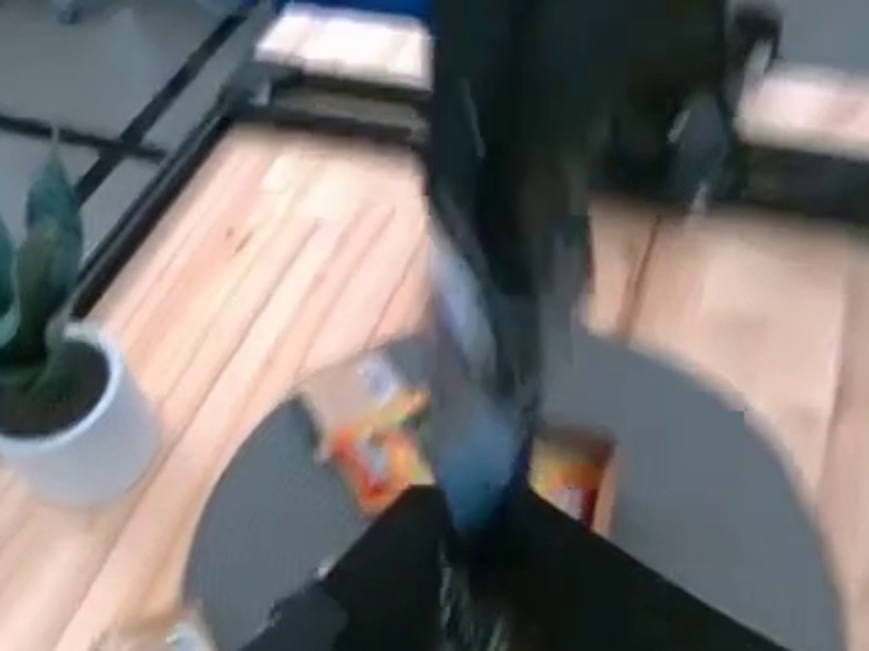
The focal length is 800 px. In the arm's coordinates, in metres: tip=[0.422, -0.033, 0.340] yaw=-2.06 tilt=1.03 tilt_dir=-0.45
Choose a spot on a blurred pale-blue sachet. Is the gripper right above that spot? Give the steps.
Blurred pale-blue sachet: at (466, 419)
Where the gripper would land: (471, 527)
Error right in the image ≈ -0.001 m
Error up in the image ≈ 0.000 m
Image right, in the arm's axes = (cos(yaw), sin(yaw)) = (cos(-2.06), sin(-2.06)) = (-0.470, -0.883)
Image up, in the arm's axes = (-sin(yaw), cos(yaw)) = (0.883, -0.470)
Move = error right · image right + error up · image up = -0.001 · (-0.470, -0.883) + 0.000 · (0.883, -0.470) = (0.000, 0.001) m
Goal = tip + move = (0.422, -0.033) + (0.000, 0.001) = (0.422, -0.032) m
Distance to move = √(0.000² + 0.001²) = 0.001 m
Lined up (within 0.02 m)? 0.001 < 0.02, so yes
